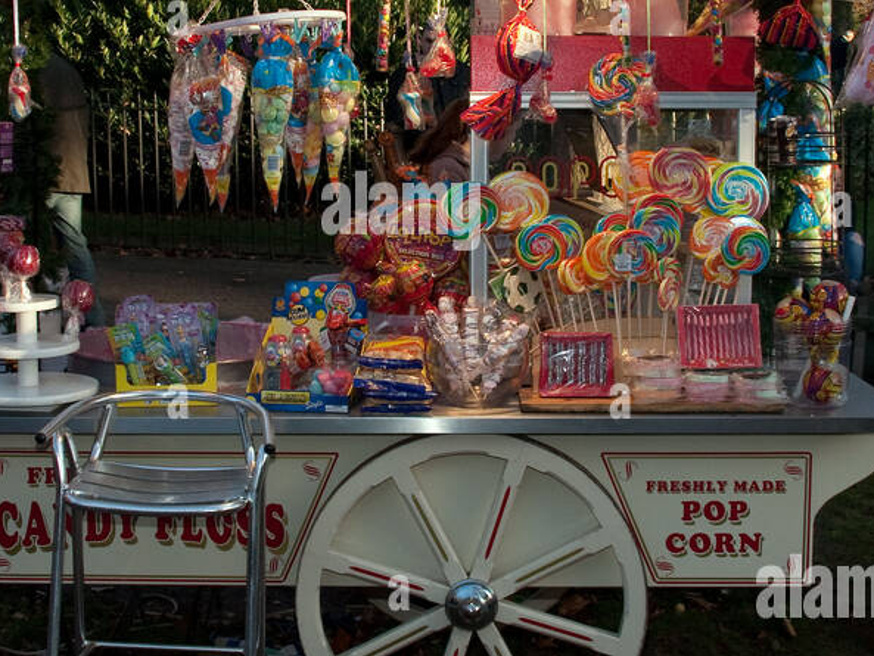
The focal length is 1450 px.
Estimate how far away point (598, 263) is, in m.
4.352
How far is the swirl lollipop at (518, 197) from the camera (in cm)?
448.8
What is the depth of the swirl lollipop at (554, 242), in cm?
440.2
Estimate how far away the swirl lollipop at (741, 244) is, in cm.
431.6
